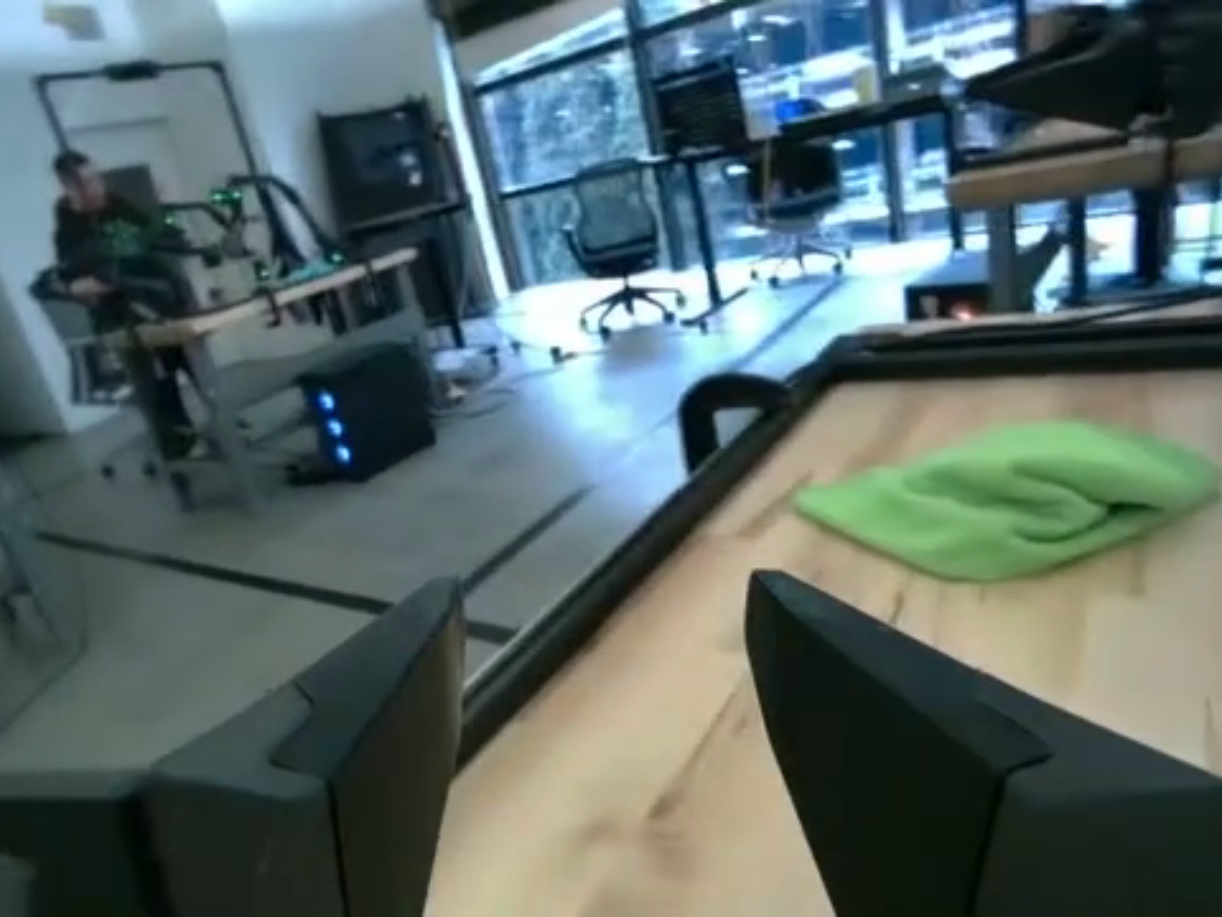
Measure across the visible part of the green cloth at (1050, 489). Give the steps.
Actual size ≈ 17.6 cm
Edges: (869, 545), (1186, 448)
Apparent size = sqrt((1186 - 869)^2 + (545 - 448)^2) = 332 px
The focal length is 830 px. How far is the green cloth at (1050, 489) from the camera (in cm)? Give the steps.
Distance = focal length * actual size / apparent size = 830 * 17.6 / 332 = 44.0 cm
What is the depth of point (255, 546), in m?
3.18
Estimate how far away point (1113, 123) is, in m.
0.49
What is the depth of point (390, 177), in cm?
445.1
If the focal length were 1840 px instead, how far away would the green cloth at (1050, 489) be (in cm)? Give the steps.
Distance = focal length * actual size / apparent size = 1840 * 17.6 / 332 = 97.5 cm
